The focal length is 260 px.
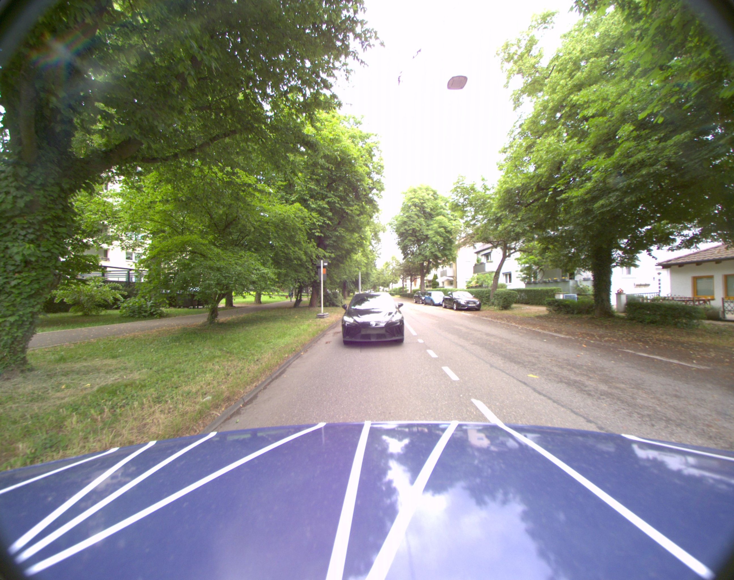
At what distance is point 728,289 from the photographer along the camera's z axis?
12194 millimetres

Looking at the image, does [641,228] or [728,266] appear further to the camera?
[728,266]

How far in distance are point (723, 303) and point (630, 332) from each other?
8.53 metres

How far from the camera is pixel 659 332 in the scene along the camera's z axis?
27.4 ft

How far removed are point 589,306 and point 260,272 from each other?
1376cm

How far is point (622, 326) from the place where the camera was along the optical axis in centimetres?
952

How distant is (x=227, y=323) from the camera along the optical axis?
1166 cm

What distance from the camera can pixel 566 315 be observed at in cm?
1243

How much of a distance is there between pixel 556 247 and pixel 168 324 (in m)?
18.1

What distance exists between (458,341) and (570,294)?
1575cm

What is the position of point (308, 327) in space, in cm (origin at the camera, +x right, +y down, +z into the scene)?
(-242, 139, 1037)

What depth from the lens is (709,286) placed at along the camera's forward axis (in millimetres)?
12951

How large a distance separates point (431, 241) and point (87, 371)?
104 ft

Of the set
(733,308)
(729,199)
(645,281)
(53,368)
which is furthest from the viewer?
(645,281)

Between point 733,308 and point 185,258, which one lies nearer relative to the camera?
point 185,258

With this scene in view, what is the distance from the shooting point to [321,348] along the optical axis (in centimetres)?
784

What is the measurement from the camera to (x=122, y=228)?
22.5ft

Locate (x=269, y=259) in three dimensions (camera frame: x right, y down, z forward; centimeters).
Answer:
(-396, -133, 1029)

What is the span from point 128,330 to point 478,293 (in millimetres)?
21055

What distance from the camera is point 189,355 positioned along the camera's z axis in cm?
588

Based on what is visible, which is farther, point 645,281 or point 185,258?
point 645,281

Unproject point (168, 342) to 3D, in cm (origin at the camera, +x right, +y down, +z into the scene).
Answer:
(-563, 139, 726)

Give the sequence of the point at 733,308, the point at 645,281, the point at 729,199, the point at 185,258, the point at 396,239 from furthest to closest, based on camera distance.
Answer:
the point at 396,239 > the point at 645,281 > the point at 733,308 > the point at 729,199 > the point at 185,258
